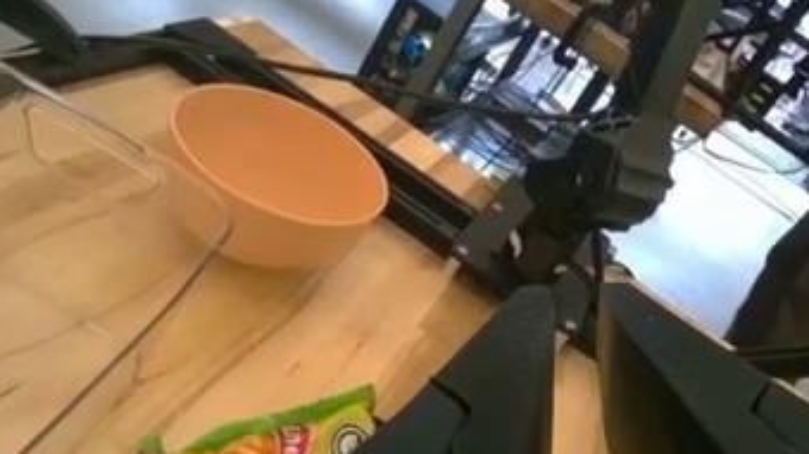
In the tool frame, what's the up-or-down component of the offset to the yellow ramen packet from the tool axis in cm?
Nudge it 18.4 cm down.

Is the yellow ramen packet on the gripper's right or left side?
Confirmed: left.

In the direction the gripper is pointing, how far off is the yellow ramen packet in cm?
It's 20.6 cm.

